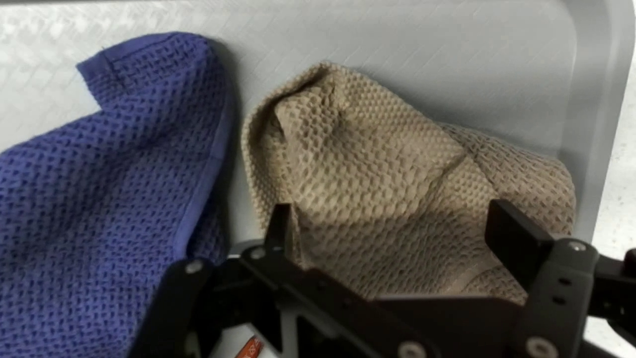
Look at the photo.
[request] Compute the depth of the spot at pixel (121, 191) in camera coordinates. In centimetres, please. No need to be exact. Answer in a sentence.
[reply] The camera is 18 centimeters from the spot at pixel (121, 191).
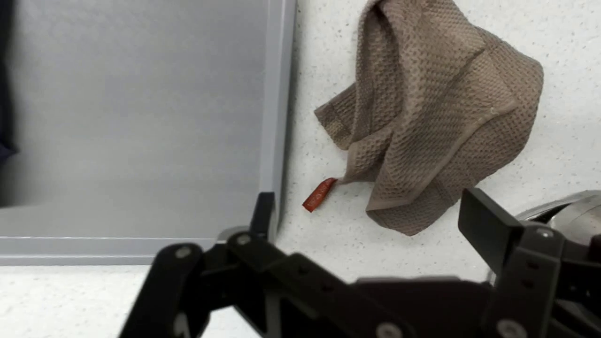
[request] Compute the depth of the spot at pixel (582, 98) in camera coordinates. In centimetres, please. No need to be exact. Answer in a sentence.
[reply] The camera is 35 centimeters from the spot at pixel (582, 98).
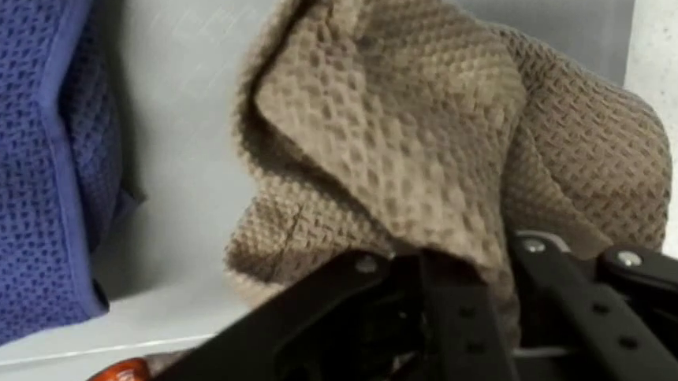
[request] Compute the depth of the spot at pixel (208, 156) in camera coordinates. In centimetres, please. No need to be exact. Answer in a sentence.
[reply] The camera is 27 centimeters from the spot at pixel (208, 156).
